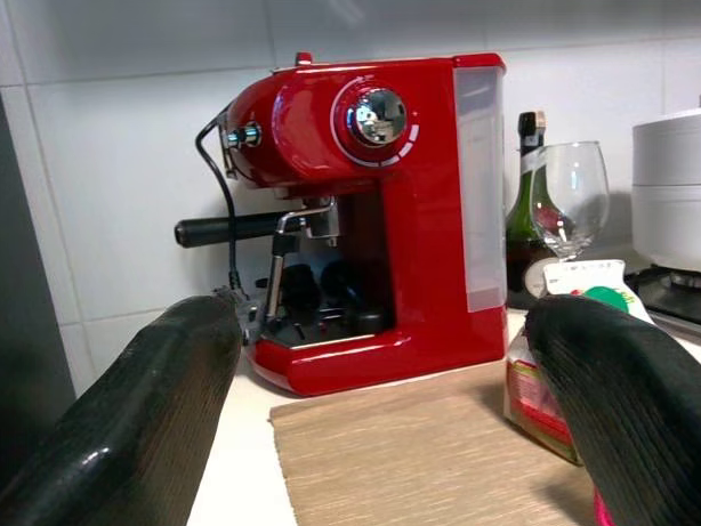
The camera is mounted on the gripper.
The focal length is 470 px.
Between the spot at pixel (405,225) and the dark bottle @ (530,166), the one that comes first in depth is the spot at pixel (405,225).
Between the spot at pixel (403,484) and the red espresso machine @ (370,210), the one that comes first in depth is the spot at pixel (403,484).
Between the spot at pixel (400,192) and the spot at pixel (578,495), the one that comes first in depth is the spot at pixel (578,495).
Between the spot at pixel (667,88) and the spot at pixel (433,484), the one that comes first in depth is the spot at pixel (433,484).
distance from the spot at pixel (405,225) to the dark bottle @ (530,166) is roughly 26 centimeters
Along the camera's viewing axis, the spot at pixel (485,274) is 43 centimeters out.
